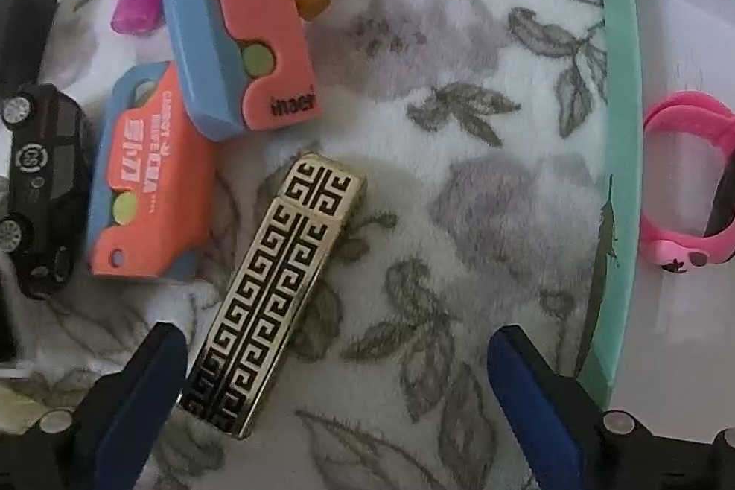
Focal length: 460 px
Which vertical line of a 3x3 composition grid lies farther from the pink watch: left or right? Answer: Left
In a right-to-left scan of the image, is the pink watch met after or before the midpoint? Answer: Before
